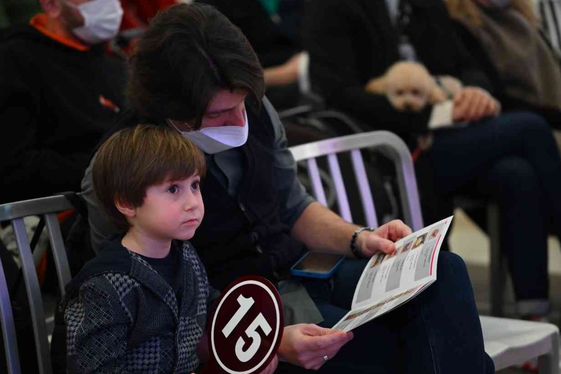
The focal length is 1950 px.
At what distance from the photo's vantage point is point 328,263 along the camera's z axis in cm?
401

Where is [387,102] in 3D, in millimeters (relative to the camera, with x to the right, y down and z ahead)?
(358, -283, 6522)

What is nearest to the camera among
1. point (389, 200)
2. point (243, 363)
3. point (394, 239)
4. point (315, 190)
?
point (243, 363)

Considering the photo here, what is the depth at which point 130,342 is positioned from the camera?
123 inches

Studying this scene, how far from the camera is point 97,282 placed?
10.1ft

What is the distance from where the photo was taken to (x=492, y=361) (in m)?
3.60

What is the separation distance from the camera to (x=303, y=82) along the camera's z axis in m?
7.91

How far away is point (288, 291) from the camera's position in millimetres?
3901

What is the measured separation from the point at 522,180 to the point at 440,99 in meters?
0.54

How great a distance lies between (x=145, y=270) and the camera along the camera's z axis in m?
3.17

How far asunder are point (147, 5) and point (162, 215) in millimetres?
5268

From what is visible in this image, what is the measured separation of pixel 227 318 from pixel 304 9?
6636mm

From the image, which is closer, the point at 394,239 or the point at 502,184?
the point at 394,239

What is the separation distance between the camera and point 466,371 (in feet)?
11.0

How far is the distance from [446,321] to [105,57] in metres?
2.42

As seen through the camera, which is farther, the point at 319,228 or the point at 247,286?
the point at 319,228

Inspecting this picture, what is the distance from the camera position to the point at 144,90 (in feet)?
11.7

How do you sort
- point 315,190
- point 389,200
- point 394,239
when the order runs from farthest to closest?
point 389,200 > point 315,190 > point 394,239

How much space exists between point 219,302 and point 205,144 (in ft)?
1.90

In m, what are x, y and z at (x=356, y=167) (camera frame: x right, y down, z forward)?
(0.19, -0.05, 4.75)

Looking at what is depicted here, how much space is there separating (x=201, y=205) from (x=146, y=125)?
198 millimetres

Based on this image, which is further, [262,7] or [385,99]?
[262,7]

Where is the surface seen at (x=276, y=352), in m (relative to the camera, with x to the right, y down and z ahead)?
(-0.01, 0.28, 3.24)
